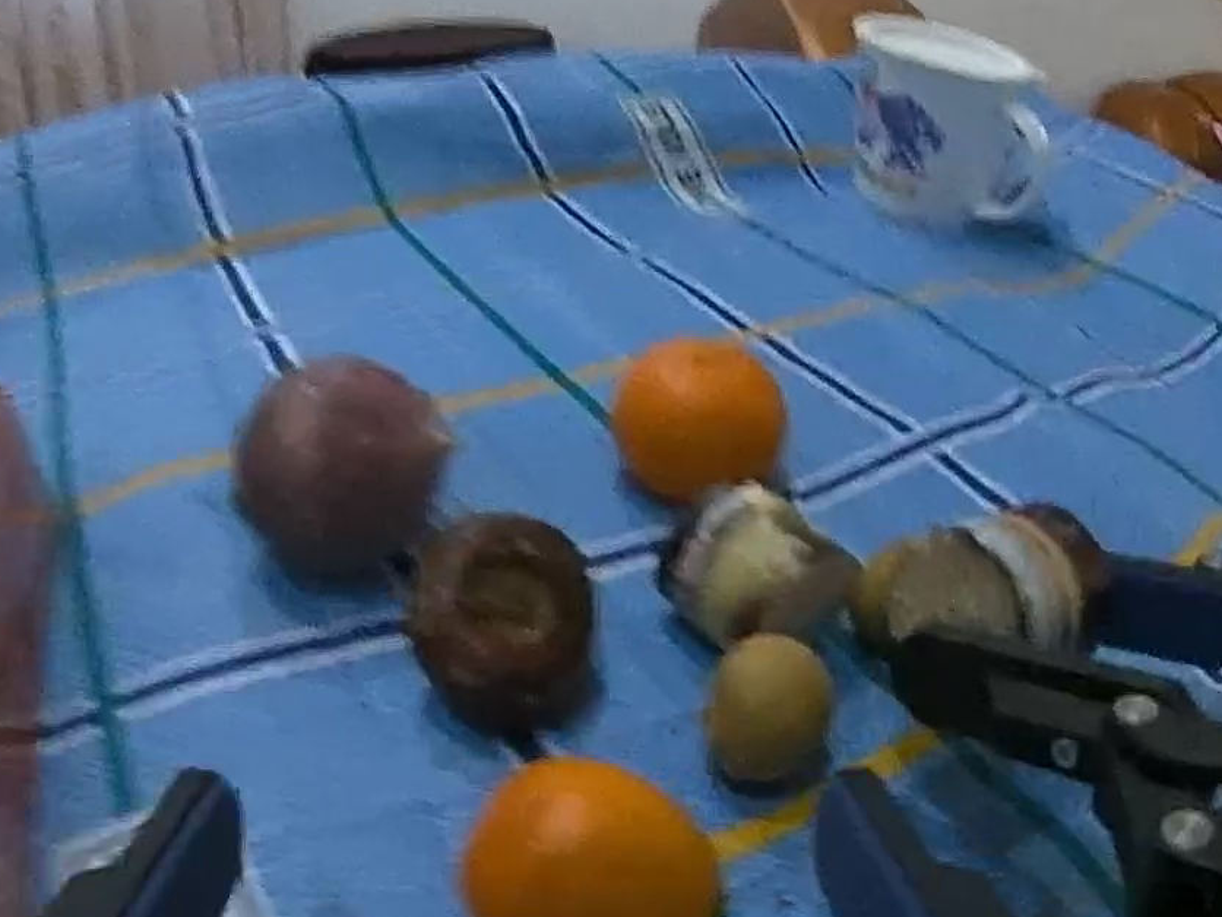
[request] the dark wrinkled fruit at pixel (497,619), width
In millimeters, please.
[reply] Just about 37 mm.
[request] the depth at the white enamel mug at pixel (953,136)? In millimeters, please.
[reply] 376 mm, roughly.
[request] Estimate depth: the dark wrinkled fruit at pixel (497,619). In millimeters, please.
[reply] That's 171 mm.
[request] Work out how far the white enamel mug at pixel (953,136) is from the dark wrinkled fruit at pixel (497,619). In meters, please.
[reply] That's roughly 0.371 m.
